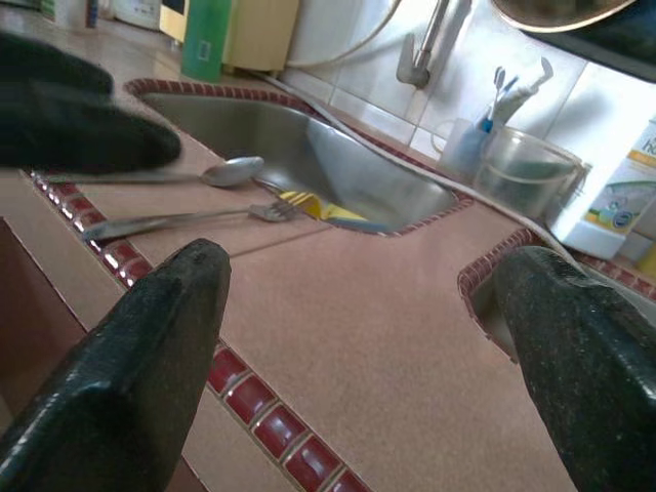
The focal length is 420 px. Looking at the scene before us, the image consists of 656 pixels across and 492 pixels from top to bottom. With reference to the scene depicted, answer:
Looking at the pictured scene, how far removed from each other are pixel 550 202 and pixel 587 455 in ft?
1.796

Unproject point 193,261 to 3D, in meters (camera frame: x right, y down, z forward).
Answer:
(-0.027, 0.004, 0.083)

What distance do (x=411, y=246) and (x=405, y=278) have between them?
0.194 ft

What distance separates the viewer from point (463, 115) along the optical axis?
65.1 cm

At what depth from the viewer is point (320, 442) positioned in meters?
0.176

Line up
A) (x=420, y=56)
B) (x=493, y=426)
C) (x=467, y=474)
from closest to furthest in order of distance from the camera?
(x=467, y=474) < (x=493, y=426) < (x=420, y=56)

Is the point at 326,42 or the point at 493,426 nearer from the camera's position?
the point at 493,426

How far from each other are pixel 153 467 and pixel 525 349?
7.6 centimetres

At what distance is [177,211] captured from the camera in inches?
11.49

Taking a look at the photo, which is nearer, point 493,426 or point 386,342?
point 493,426

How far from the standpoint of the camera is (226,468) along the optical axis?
0.193 m

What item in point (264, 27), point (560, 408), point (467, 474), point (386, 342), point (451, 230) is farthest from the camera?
point (264, 27)

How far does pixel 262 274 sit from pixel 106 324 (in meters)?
0.199

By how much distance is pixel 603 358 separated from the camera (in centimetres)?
6.4

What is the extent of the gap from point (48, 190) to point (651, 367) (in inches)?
12.56

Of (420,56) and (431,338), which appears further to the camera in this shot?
(420,56)

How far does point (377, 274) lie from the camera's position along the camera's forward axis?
0.306 m

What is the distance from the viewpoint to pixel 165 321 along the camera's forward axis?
0.211ft

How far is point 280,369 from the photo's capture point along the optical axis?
200 millimetres

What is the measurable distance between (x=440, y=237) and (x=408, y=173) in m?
0.242

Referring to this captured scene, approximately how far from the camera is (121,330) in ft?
0.200

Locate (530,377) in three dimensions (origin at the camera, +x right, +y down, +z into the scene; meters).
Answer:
(0.043, 0.029, 0.088)

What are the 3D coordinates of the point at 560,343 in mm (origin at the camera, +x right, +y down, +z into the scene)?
(42, 19, 75)
